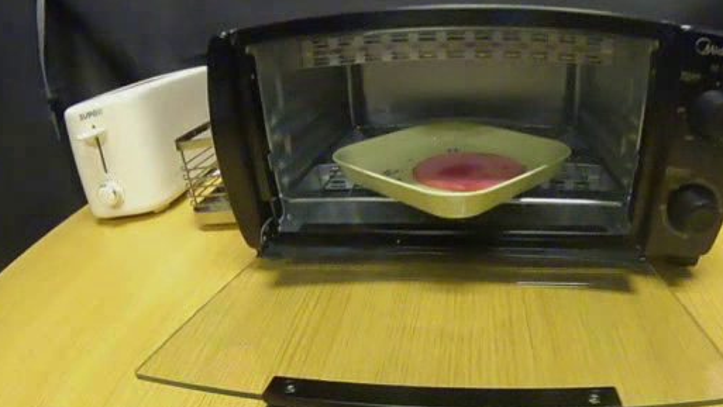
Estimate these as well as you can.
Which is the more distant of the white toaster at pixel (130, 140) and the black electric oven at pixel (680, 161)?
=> the white toaster
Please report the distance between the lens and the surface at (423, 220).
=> about 0.299 m
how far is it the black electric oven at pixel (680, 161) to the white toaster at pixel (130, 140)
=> about 0.474 m
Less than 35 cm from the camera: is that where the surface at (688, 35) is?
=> yes
